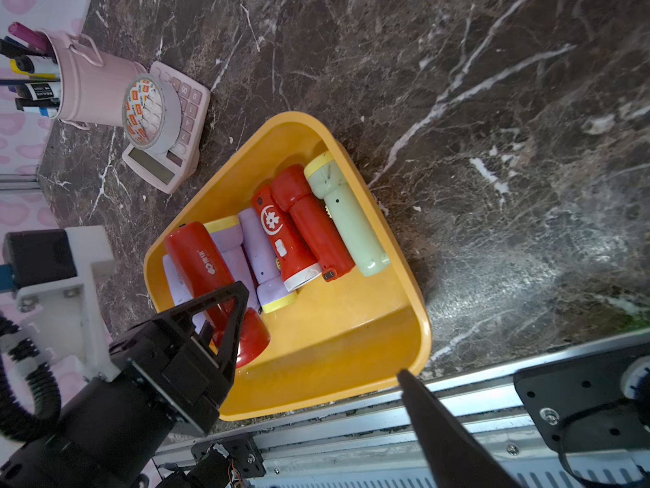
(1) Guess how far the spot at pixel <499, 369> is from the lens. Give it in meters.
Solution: about 0.262 m
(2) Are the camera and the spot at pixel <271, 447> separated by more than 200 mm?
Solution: yes
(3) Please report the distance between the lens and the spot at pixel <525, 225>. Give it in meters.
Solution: about 0.259 m
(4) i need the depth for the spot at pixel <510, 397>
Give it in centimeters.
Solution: about 26.0 cm
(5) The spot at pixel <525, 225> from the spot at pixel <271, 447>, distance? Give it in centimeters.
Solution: about 41.9 cm
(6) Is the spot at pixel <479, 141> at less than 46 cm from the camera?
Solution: yes
